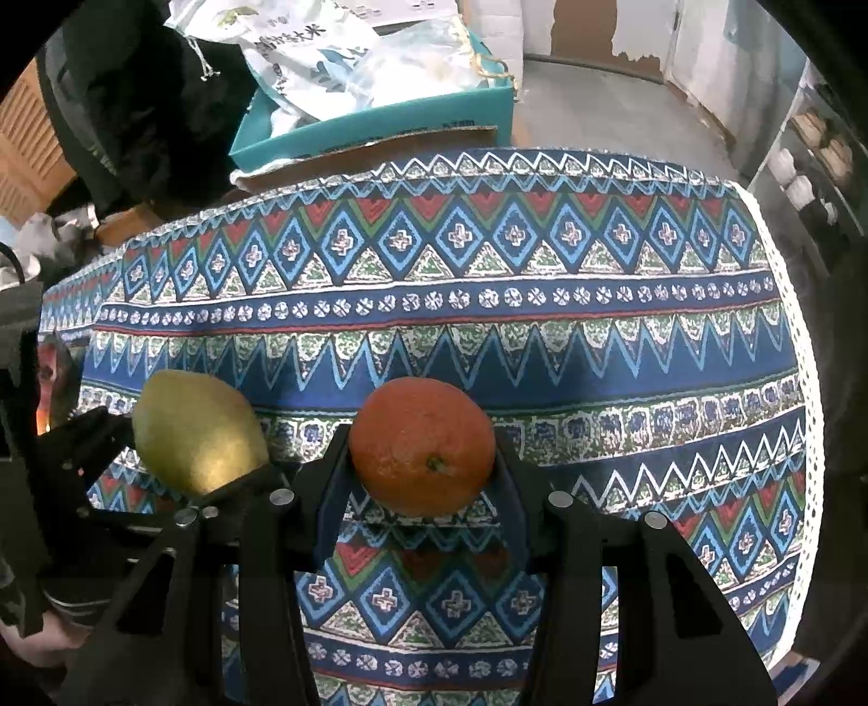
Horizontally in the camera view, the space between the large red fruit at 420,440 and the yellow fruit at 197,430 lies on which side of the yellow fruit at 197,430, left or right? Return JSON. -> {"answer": "right"}
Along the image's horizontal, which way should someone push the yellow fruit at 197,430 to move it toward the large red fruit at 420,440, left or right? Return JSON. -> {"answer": "right"}
